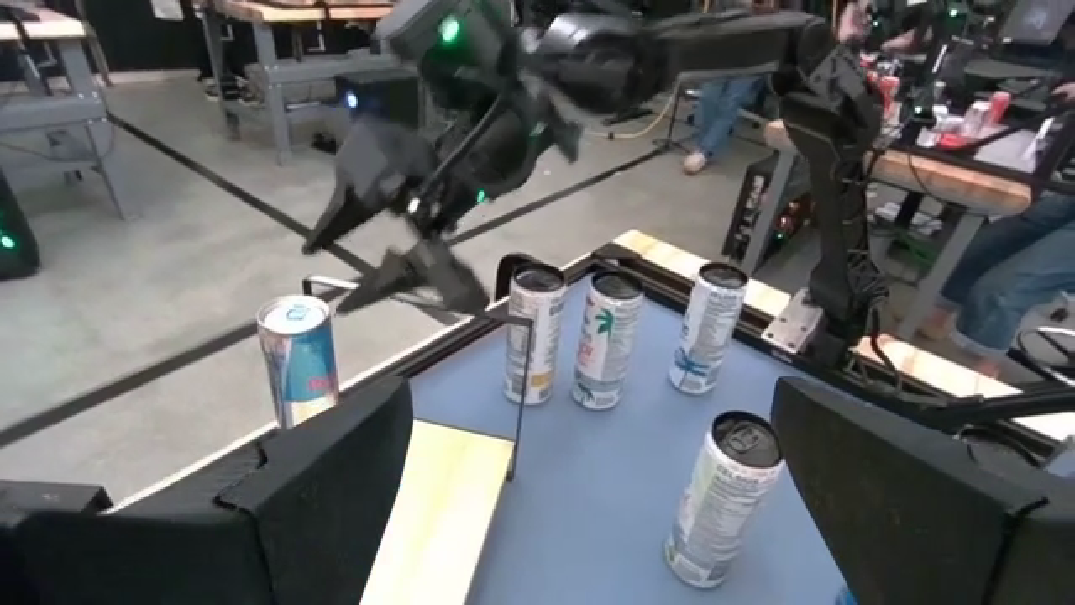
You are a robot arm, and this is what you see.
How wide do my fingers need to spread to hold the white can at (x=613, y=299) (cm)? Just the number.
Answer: 5.4
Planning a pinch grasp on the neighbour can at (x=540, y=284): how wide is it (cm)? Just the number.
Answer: 5.2
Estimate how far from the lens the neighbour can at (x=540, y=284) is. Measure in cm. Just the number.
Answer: 54.6
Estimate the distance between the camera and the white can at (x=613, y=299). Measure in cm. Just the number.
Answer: 53.5
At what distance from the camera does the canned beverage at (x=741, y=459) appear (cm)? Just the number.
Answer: 37.8
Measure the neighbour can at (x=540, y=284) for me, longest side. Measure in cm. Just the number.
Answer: 15.6
